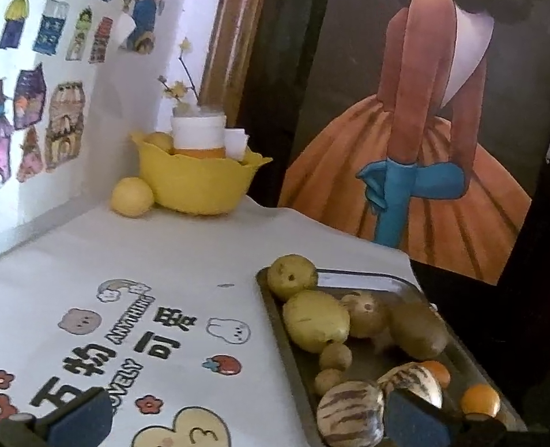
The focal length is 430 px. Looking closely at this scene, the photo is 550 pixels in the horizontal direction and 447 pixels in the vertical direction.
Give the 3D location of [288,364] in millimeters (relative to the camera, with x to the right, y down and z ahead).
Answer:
(11, 111, 325)

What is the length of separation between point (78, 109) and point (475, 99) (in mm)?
813

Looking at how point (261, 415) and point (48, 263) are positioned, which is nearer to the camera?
point (261, 415)

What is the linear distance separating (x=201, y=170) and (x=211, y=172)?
0.048 feet

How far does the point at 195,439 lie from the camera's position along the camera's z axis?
23.9 centimetres

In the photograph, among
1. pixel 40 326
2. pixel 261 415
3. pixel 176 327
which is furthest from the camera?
pixel 176 327

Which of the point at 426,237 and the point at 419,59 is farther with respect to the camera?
the point at 426,237

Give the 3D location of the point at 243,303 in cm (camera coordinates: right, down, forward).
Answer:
(-3.2, 8.1, 42.6)

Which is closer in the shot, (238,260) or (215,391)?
(215,391)

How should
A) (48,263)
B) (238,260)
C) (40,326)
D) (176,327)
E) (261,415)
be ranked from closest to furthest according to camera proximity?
(261,415) < (40,326) < (176,327) < (48,263) < (238,260)

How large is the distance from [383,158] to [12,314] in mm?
819

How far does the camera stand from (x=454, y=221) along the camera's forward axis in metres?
0.96

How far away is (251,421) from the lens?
0.880ft

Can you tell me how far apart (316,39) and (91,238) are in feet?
2.19

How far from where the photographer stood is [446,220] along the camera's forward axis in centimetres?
95.8

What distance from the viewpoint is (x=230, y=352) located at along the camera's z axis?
34.1cm

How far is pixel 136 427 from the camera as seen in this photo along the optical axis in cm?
23.4

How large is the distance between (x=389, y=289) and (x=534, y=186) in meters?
0.65

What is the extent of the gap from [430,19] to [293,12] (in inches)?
11.99

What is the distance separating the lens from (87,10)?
0.41m

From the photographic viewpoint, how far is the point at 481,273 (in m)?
0.98

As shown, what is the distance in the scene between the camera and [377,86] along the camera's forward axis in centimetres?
89.9

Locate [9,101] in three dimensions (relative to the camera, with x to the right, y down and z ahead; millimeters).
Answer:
(-244, -125, 334)
